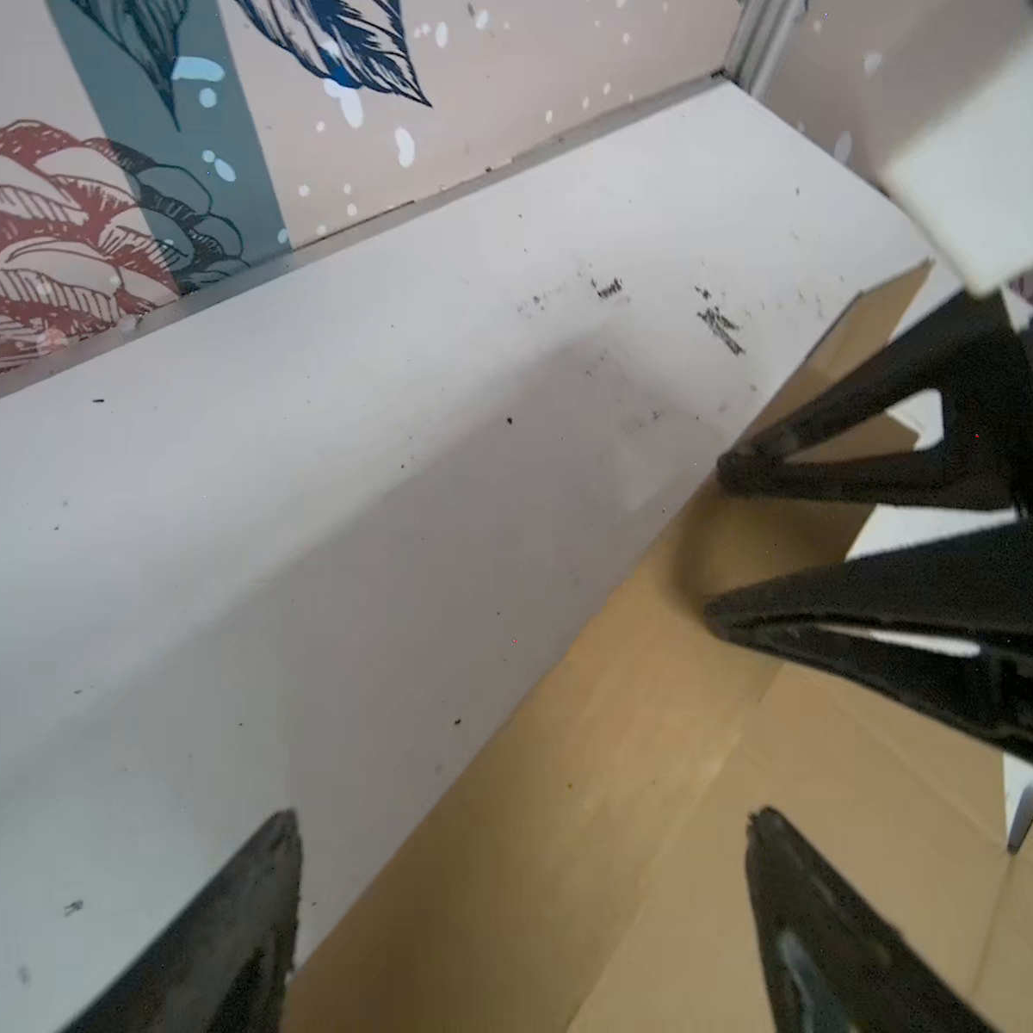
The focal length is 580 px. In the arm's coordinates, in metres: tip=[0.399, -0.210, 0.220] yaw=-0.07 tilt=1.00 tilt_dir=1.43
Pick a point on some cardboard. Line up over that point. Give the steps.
Cardboard: pixel (555, 909)
Going straight down, the gripper lands at: (493, 849)
Error right in the image: about 0.015 m
Error up in the image: about -0.011 m
Image right, in the arm's axes = (cos(yaw), sin(yaw)) = (cos(-0.07), sin(-0.07)) = (0.998, -0.070)
Image up, in the arm's axes = (-sin(yaw), cos(yaw)) = (0.070, 0.998)
Move = error right * image right + error up * image up = 0.015 * (0.998, -0.070) + (-0.011) * (0.070, 0.998) = (0.014, -0.012) m
New position = tip + move = (0.399, -0.210) + (0.014, -0.012) = (0.413, -0.222) m
Distance to move = sqrt(0.014^2 + (-0.012)^2) = 0.018 m
Lined up to begin with (within 0.02 m)? 0.018 < 0.02, so yes
